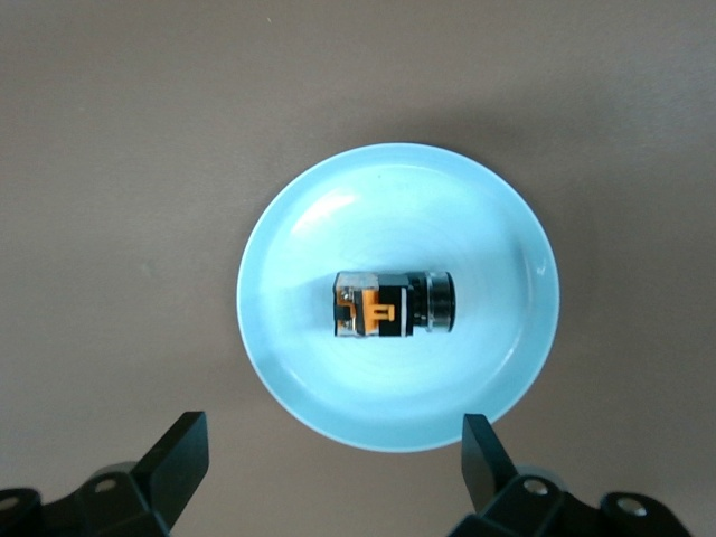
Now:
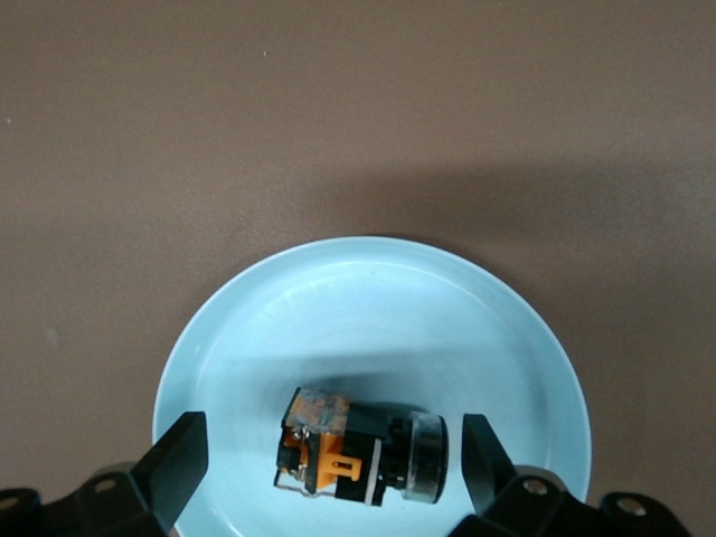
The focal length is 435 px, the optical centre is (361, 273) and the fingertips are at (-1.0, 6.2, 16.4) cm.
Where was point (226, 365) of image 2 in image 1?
[281, 267]
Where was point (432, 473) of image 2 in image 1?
[445, 308]
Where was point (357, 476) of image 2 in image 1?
[393, 317]
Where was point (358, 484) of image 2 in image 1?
[394, 323]
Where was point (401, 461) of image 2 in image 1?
[422, 303]
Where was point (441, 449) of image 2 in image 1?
[449, 291]
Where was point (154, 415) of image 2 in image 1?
[238, 311]
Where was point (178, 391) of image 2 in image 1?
[250, 291]
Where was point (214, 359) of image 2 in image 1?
[272, 264]
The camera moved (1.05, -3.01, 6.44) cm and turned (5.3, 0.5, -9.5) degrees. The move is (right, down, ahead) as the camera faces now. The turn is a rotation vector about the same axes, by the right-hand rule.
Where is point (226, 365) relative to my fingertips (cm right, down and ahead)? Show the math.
In image 1: (281, 267)
Lens distortion: small
With the camera's turn undone = (281, 267) rotated by (-5.3, -0.5, 9.5) degrees = (276, 294)
Parallax in y = 294 - 365 = -71 px
Pixels from centre = 294 - 273 = 21 px
Depth = (focal length × move down - pixels from centre × move ahead) / parallax = (435 × (-3.01) - 21 × 6.44) / (-71) = (-1309.35 - 135.24) / (-71) = -1444.59 / (-71) = 20.3 cm
Right of the camera = (x - centre x) × depth / focal length = (226 - 361) × 20.3 / 435 = -6.3 cm
Down from the camera = (y - centre y) × depth / focal length = (365 - 273) × 20.3 / 435 = 4.3 cm
From the fingertips = (right, down, depth) - fingertips = (-6.3, 4.3, 20.3) - (-1.0, 6.2, 16.4) = (-5.3, -1.9, 3.9) cm
Would the fingertips close on that exact spot? no
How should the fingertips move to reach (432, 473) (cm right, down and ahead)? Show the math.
In image 1: (445, 308)
Lens distortion: small
With the camera's turn undone = (445, 308) rotated by (-5.3, -0.5, 9.5) degrees = (432, 362)
Parallax in y = 362 - 473 = -111 px
Pixels from centre = 362 - 273 = 89 px
Depth = (focal length × move down - pixels from centre × move ahead) / parallax = (435 × (-3.01) - 89 × 6.44) / (-111) = (-1309.35 - 573.16) / (-111) = -1882.51 / (-111) = 17.0 cm
Right of the camera = (x - centre x) × depth / focal length = (432 - 361) × 17.0 / 435 = 2.8 cm
Down from the camera = (y - centre y) × depth / focal length = (473 - 273) × 17.0 / 435 = 7.8 cm
From the fingertips = (right, down, depth) - fingertips = (2.8, 7.8, 17.0) - (-1.0, 6.2, 16.4) = (3.8, 1.6, 0.6) cm
Would the fingertips close on that exact spot? maybe
